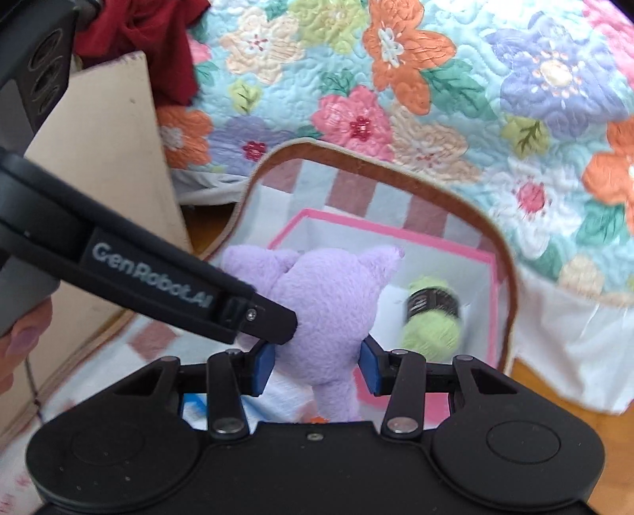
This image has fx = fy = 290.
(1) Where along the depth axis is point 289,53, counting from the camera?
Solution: 38.6 centimeters.
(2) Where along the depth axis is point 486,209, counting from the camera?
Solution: 34.4 centimeters.
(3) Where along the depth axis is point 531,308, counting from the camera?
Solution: 33.0 centimeters.
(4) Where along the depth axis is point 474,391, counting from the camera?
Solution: 6.6 centimeters.
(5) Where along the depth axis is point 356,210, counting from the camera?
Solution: 47.9 centimeters.
